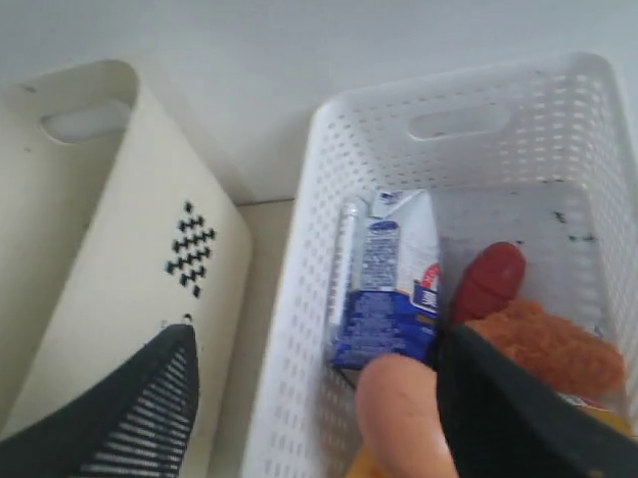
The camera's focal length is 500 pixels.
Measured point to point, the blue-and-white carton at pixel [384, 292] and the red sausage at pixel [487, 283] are 5.3 centimeters apart.
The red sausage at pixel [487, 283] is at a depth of 25.7 centimeters.
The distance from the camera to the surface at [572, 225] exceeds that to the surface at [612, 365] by 6.2 centimeters.
